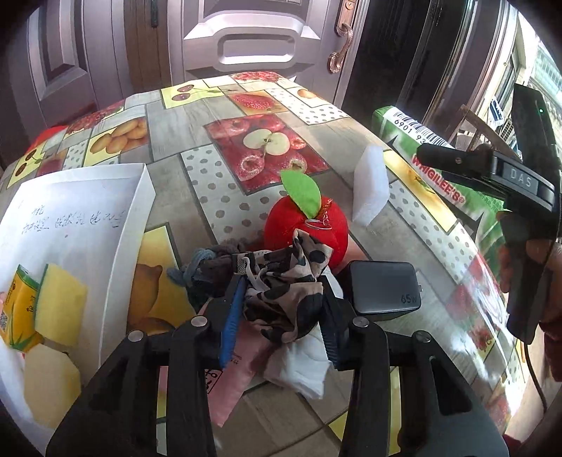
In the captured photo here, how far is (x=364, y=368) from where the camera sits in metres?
0.051

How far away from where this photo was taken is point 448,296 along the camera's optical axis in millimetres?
180

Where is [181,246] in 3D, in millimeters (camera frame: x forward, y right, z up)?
(176, -85, -14)

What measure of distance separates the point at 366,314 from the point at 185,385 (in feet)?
0.395

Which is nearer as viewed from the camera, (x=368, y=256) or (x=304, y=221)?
(x=304, y=221)

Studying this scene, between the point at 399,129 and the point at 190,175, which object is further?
the point at 399,129

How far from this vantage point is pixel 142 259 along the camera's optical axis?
0.531 feet

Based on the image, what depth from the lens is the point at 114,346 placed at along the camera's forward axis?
0.322ft

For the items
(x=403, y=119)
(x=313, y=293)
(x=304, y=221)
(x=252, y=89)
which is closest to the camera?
(x=313, y=293)

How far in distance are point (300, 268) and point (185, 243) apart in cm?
11.7

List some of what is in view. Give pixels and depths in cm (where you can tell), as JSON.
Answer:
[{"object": "red plush apple", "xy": [309, 225], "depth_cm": 14.7}, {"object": "white cloth", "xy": [302, 366], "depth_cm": 10.1}, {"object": "yellow carton", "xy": [18, 309]}, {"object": "pink packet", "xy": [235, 376], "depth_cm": 10.2}, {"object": "black charger", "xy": [383, 288], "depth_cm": 13.9}, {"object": "crumpled black-and-tan spotted cloth", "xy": [288, 281], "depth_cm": 10.8}]

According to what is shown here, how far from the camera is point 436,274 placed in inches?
7.67

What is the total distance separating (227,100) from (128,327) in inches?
15.14

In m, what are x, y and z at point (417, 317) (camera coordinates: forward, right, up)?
(0.165, 0.135, -0.085)

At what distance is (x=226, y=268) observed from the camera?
133mm

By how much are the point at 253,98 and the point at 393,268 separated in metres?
0.376

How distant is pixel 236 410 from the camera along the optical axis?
0.108 metres

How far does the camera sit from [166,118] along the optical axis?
0.294m
